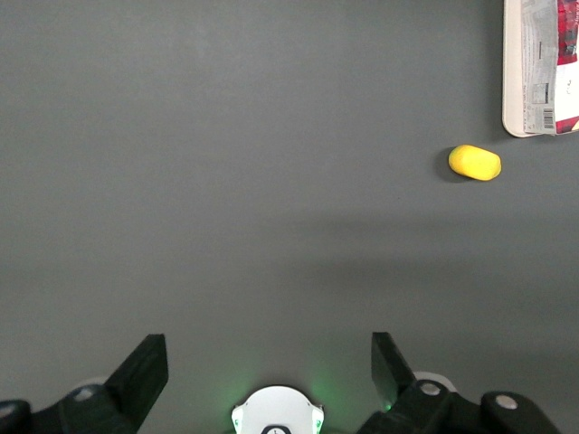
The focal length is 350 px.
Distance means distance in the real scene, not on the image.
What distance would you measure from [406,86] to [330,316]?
1.396 ft

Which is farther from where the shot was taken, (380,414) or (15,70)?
(15,70)

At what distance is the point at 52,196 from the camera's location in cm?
60.2

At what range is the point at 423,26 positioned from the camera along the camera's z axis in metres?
0.545

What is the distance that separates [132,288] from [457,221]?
609 mm

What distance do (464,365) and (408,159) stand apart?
42.1cm

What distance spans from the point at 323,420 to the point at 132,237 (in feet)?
1.740

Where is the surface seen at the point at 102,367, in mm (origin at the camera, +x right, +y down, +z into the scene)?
(-378, 291, 696)

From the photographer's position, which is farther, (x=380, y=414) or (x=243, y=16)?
(x=243, y=16)

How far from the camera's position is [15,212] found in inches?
23.99

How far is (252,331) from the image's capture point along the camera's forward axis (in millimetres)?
673

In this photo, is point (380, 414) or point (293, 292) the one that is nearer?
point (380, 414)

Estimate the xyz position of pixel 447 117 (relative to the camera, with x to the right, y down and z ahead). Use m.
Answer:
(0.257, -0.174, 0.579)

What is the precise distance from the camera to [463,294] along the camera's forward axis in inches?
25.66

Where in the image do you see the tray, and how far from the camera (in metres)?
[512,73], 0.551 metres

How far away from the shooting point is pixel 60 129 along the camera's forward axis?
0.571 metres

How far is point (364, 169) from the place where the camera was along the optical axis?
23.54 inches

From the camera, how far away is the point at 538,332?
0.667 m
